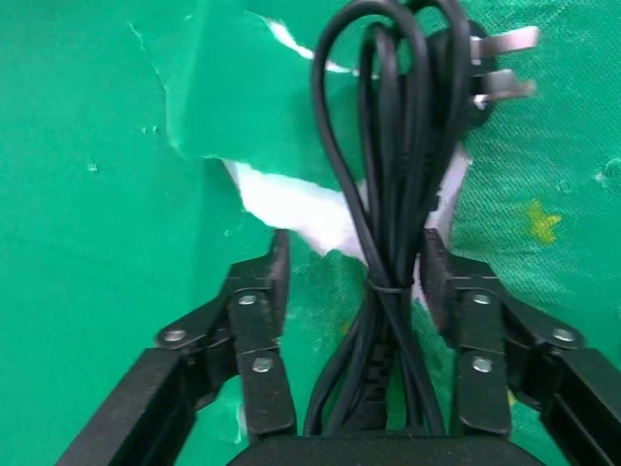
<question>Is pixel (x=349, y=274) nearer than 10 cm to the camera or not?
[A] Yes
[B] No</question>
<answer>[B]</answer>
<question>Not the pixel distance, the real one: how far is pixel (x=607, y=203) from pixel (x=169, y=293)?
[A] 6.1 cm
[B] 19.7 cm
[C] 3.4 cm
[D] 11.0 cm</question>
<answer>[B]</answer>
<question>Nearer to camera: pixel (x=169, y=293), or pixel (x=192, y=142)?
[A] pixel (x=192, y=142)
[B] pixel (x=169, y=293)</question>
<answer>[A]</answer>
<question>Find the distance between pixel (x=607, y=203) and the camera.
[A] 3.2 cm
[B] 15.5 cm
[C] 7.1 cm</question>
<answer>[B]</answer>
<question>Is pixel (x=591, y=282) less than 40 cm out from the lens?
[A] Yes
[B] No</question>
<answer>[A]</answer>
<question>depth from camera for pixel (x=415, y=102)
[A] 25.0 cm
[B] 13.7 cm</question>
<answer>[B]</answer>
